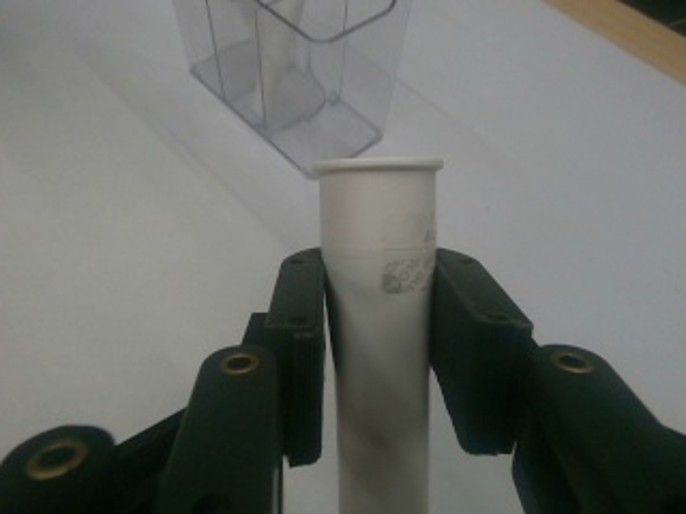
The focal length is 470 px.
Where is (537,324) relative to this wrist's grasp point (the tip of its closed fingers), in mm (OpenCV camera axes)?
(89, 24, 115)

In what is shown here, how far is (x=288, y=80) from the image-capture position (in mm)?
215

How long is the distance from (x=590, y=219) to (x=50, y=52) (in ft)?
1.15

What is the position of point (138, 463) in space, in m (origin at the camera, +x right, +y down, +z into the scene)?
(-0.028, 0.028, 0.061)

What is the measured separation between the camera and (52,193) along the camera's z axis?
240 mm

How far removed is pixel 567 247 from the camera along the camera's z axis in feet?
0.83

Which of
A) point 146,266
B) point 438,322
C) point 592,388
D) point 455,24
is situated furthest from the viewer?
point 455,24

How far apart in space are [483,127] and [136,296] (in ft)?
0.74

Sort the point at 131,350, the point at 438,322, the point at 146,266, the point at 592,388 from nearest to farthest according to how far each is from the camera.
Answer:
1. the point at 592,388
2. the point at 438,322
3. the point at 131,350
4. the point at 146,266

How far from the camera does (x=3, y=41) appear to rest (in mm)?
297

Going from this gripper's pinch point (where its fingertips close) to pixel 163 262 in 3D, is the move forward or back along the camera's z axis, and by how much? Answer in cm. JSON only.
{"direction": "forward", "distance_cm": 11.3}

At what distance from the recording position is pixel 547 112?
1.017 feet

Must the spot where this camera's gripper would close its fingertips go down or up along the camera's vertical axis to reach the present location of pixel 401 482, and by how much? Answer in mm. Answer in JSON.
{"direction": "down", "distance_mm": 37}

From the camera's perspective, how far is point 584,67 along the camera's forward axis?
0.34 m

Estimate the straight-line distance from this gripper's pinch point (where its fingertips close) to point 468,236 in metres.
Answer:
0.15

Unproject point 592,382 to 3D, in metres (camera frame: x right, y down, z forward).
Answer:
(0.035, 0.018, 0.066)

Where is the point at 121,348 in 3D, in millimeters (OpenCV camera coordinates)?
(-99, 40, 202)

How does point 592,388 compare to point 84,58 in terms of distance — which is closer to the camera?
point 592,388

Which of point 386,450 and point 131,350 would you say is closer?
point 386,450

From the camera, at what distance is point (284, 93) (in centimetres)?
22.4

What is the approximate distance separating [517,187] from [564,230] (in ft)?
0.12

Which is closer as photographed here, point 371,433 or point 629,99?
point 371,433

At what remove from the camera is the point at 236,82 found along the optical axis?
25.5 centimetres

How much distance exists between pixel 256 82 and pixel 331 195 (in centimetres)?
17.4

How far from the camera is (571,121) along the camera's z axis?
30.8 centimetres

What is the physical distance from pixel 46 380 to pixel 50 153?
0.13 meters

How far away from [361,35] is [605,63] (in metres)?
0.24
